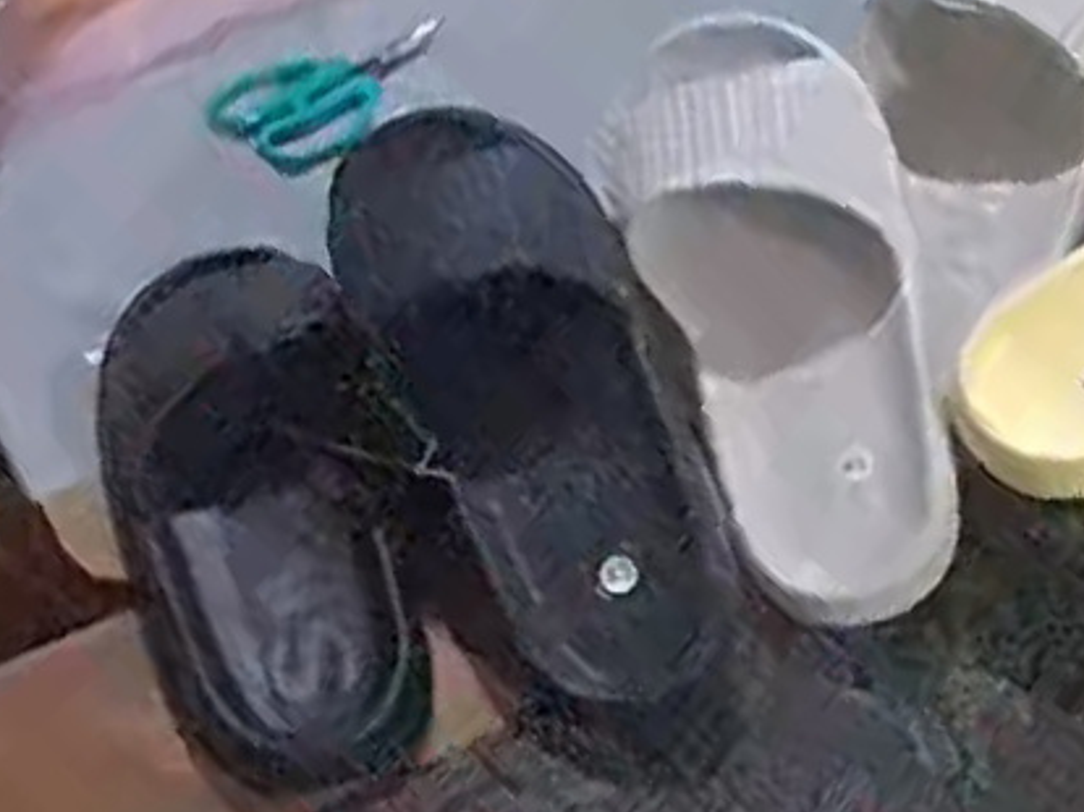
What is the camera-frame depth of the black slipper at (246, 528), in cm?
62.1
